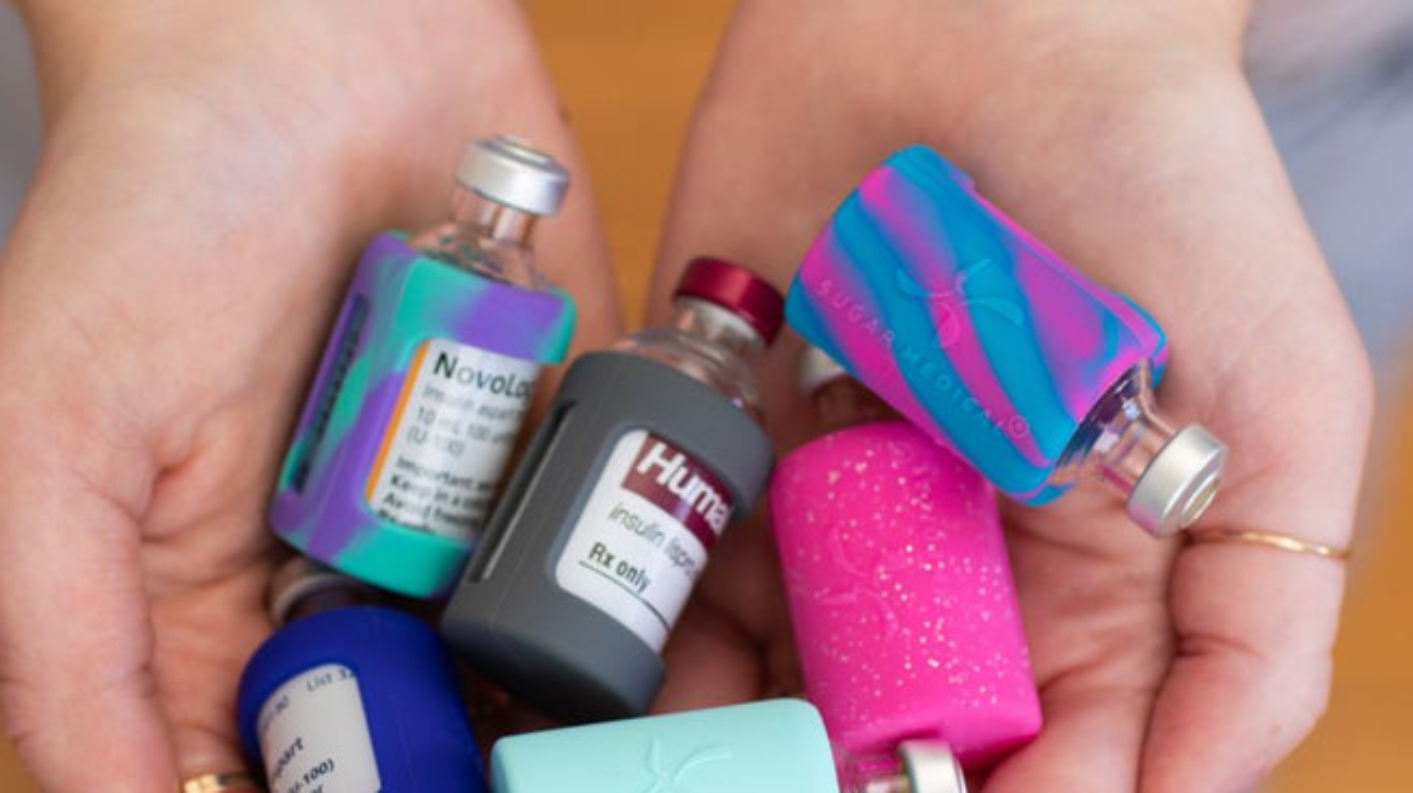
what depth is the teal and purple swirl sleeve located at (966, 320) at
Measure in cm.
The camera is 37.1 cm from the teal and purple swirl sleeve located at (966, 320).
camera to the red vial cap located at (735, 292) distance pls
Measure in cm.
Estimated at 39.4 cm.
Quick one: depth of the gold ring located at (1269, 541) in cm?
The gold ring located at (1269, 541) sits about 37.9 cm away.
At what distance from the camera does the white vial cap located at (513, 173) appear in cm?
That's 38.8 cm.
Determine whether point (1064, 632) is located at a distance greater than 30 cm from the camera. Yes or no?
yes
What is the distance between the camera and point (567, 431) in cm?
I'd say 38.0 cm.
